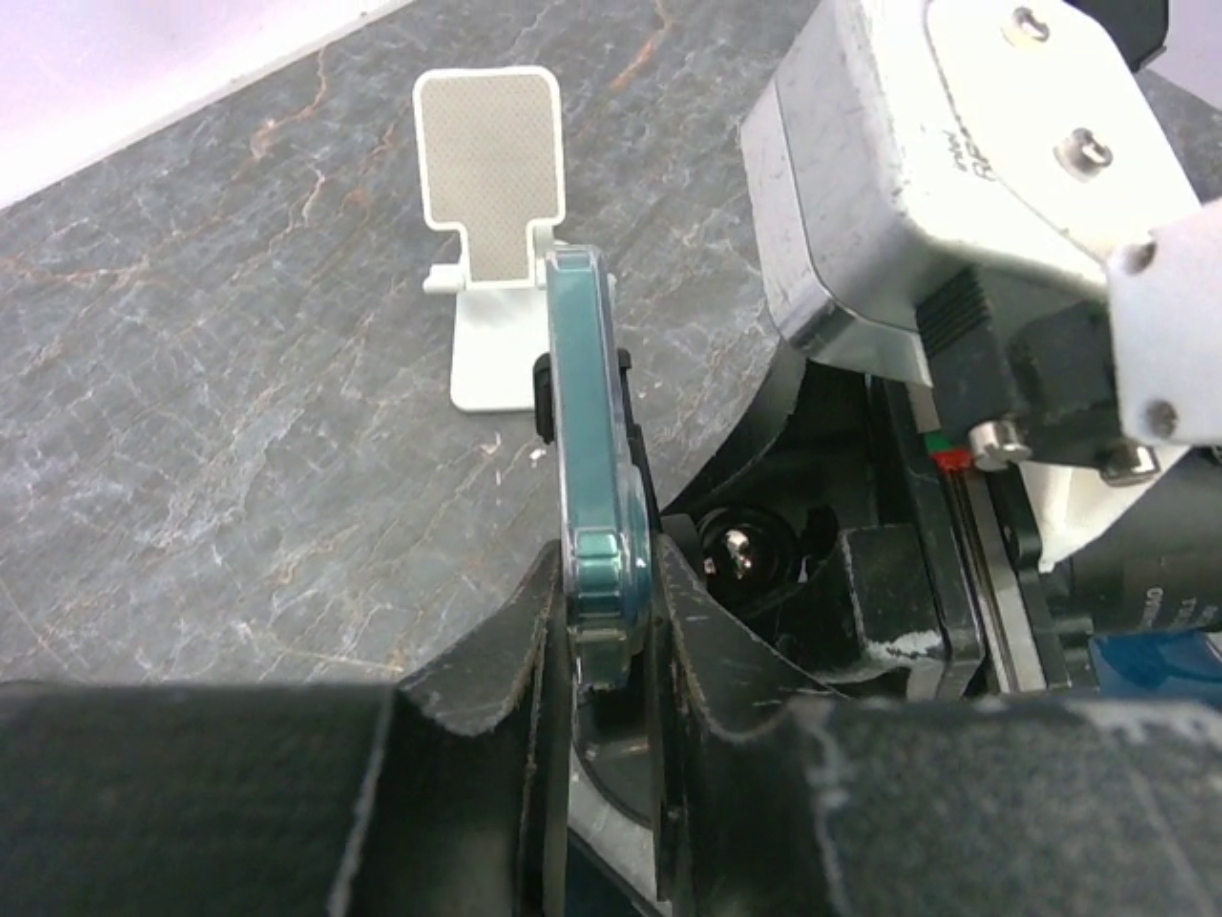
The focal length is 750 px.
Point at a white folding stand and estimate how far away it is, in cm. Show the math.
Position in the image: (485, 123)
Edge pixels: (485, 69), (501, 409)
Size in the image = √((501 − 485)² + (409 − 69)²) = 340 px
True size ≈ 15.9 cm
Depth = focal length × true size / size in the image = 750 × 15.9 / 340 = 35.1 cm
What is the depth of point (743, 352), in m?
0.411
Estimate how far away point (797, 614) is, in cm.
14.5
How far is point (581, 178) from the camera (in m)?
0.466
